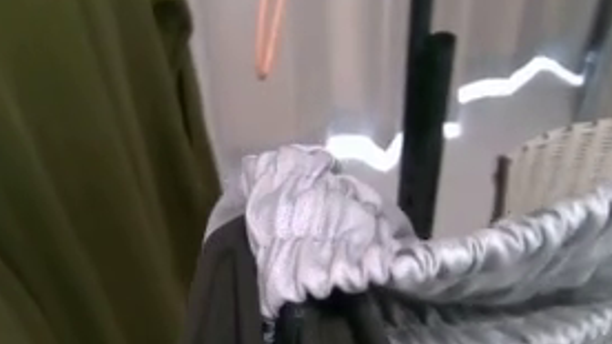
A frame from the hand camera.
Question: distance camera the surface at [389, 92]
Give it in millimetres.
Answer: 1710mm

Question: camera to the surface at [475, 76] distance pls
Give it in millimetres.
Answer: 1886mm

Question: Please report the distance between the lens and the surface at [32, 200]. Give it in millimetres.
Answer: 427mm

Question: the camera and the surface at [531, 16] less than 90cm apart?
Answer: no

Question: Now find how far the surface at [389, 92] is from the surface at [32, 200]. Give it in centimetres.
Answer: 134cm

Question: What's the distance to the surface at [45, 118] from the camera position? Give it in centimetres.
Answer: 45cm

